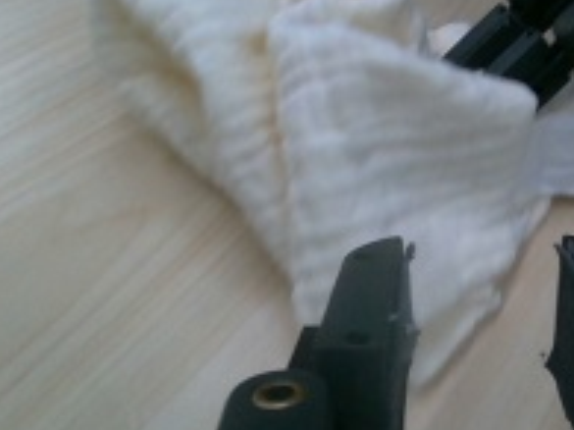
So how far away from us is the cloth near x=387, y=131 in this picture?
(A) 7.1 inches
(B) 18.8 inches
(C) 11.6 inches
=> A
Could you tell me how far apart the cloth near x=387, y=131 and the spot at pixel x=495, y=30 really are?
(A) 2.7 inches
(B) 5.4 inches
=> A
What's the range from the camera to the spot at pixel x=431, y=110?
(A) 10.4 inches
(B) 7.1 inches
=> B
